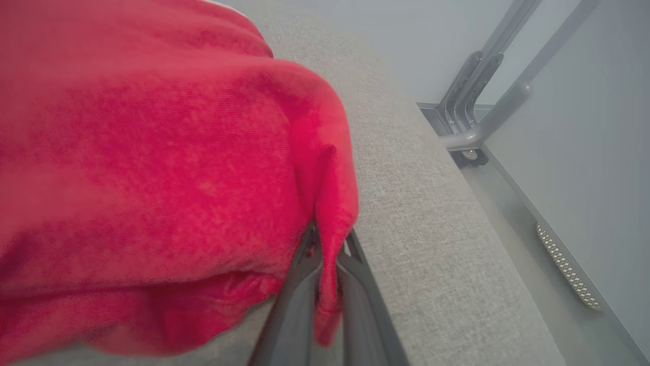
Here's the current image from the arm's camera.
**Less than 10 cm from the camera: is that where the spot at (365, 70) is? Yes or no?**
No.

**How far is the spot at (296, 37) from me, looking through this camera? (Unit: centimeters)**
21.8

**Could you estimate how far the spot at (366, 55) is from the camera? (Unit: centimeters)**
22.6

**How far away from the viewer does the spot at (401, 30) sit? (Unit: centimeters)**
54.6

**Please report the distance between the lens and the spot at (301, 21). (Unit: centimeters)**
23.9

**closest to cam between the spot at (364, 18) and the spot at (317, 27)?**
spot at (317, 27)

